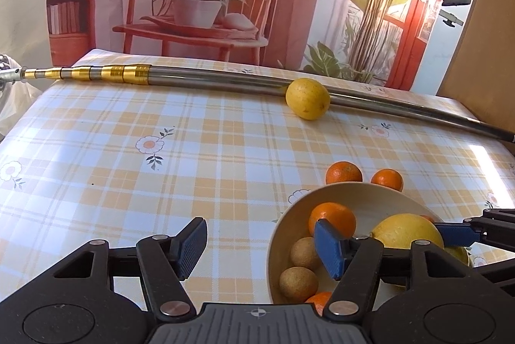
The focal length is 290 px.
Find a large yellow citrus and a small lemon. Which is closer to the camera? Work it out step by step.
Large yellow citrus: at (401, 229), depth ≈ 18.1 cm
Small lemon: at (307, 97), depth ≈ 35.6 cm
Compare the depths: 18.1 < 35.6
Answer: large yellow citrus
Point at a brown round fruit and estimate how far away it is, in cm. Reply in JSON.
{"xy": [299, 285], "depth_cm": 17.2}
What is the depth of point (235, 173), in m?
0.285
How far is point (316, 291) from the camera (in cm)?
17.5
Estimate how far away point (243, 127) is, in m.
0.350
